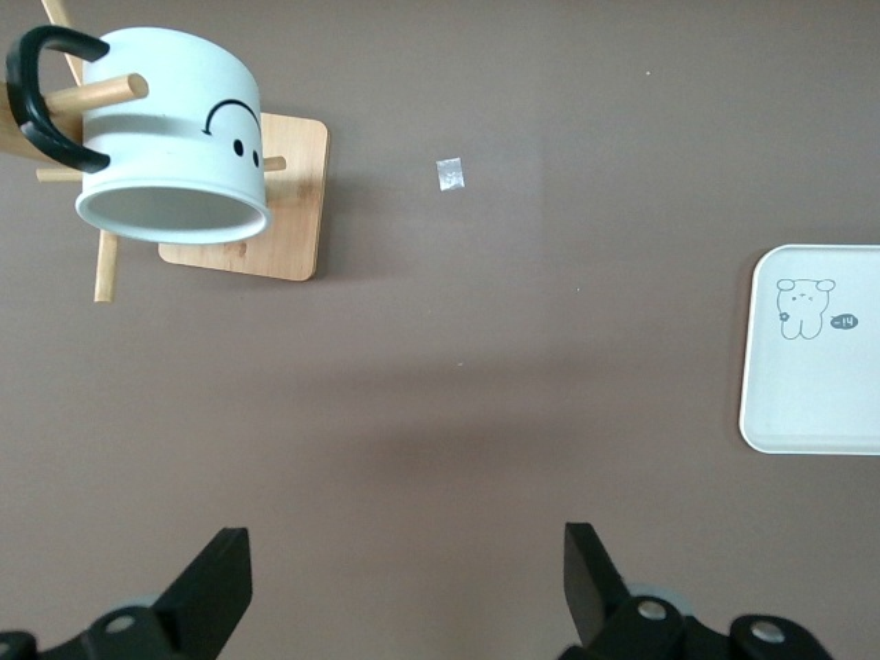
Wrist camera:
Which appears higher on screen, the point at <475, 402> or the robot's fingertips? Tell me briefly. In the picture, the point at <475, 402> appears higher than the robot's fingertips.
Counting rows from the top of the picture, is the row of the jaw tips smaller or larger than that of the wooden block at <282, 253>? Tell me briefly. The row number is larger for the jaw tips.
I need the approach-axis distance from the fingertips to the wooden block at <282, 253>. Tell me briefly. 38.5 centimeters in the pointing direction.
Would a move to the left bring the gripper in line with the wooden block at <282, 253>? yep
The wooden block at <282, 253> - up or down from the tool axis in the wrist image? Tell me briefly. Head up to aim at the wooden block at <282, 253>.
